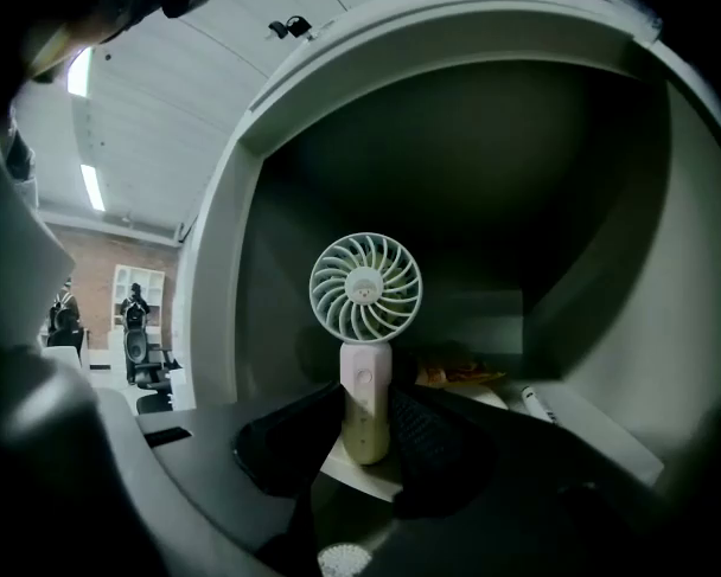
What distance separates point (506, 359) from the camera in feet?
0.937

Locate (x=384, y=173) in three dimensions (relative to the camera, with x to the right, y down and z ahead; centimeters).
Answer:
(2.4, -11.9, 16.5)

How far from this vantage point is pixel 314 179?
176mm

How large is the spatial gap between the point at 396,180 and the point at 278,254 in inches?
5.69

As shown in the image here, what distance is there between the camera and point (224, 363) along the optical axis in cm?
8.9

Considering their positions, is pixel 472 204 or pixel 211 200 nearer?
pixel 211 200

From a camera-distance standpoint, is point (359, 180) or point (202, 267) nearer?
point (202, 267)

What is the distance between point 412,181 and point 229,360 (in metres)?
0.226

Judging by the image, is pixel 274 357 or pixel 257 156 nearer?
pixel 257 156

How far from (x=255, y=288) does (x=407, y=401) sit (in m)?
0.140

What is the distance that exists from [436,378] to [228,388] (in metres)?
0.193

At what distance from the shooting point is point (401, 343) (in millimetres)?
410

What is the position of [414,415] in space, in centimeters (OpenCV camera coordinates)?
(2.5, 6.0, 7.1)

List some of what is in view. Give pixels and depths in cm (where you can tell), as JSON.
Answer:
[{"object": "small white fan", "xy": [365, 288], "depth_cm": 9.8}, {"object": "white sheet", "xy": [344, 468]}, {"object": "pen", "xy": [536, 402]}, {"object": "orange packet", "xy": [455, 372]}]

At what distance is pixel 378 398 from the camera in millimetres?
93

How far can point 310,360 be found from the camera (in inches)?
7.21

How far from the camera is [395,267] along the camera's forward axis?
0.098 metres

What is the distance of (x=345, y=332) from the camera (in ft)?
0.323
